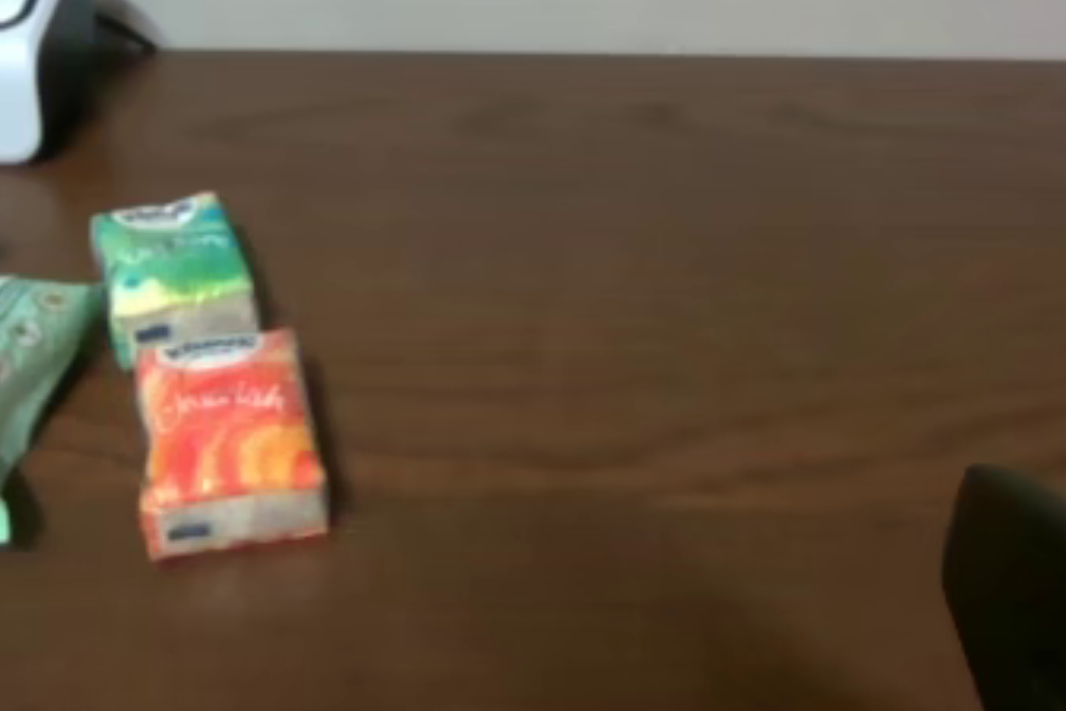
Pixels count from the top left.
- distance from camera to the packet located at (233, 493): 287 mm
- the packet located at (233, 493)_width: 46 mm
